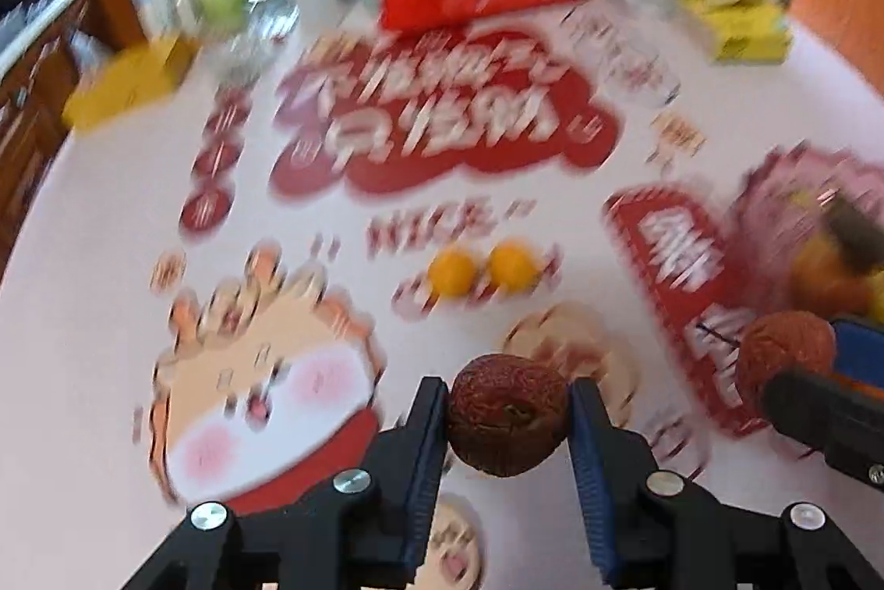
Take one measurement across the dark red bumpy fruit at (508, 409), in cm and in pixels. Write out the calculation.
Physical size ≈ 3.0 cm
Edges: (508, 353), (508, 478)
Apparent size = 478 - 353 = 125 px
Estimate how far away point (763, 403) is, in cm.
10.3
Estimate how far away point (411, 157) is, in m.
0.391
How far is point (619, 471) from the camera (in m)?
0.082
